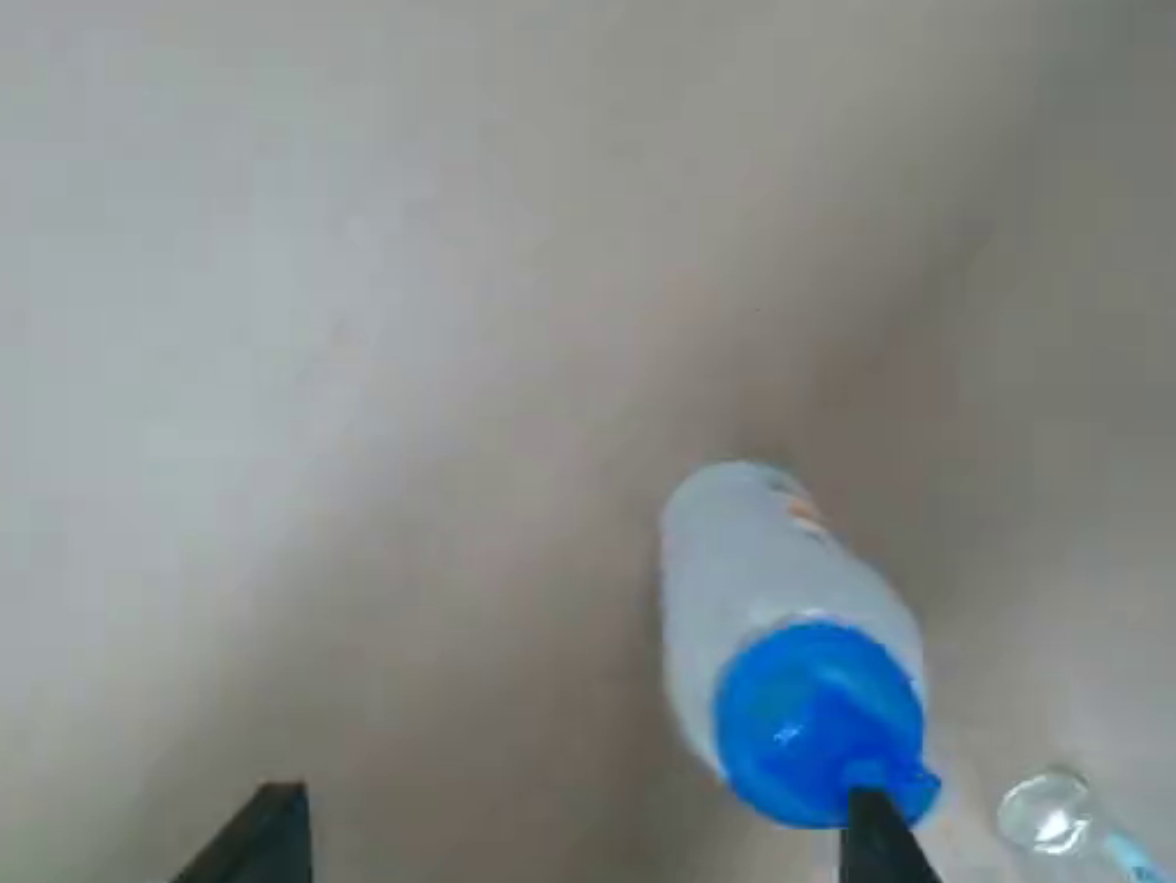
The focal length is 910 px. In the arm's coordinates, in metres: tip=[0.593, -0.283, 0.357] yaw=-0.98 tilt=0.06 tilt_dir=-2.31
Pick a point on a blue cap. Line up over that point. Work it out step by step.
Blue cap: at (819, 716)
Going straight down, the gripper lands at: (615, 478)
Gap right in the picture: about 0.060 m
Gap up in the picture: about -0.023 m
Picture right, in the arm's axes = (cos(yaw), sin(yaw)) = (cos(-0.98), sin(-0.98)) = (0.557, -0.830)
Picture up, in the arm's axes = (-sin(yaw), cos(yaw)) = (0.830, 0.557)
Move = gap right * picture right + gap up * picture up = 0.060 * (0.557, -0.830) + (-0.023) * (0.830, 0.557) = (0.014, -0.063) m
New position = tip + move = (0.593, -0.283) + (0.014, -0.063) = (0.607, -0.346) m
Distance to move = sqrt(0.014^2 + (-0.063)^2) = 0.065 m
Lined up already (within 0.02 m)? 0.065 >= 0.02, so no
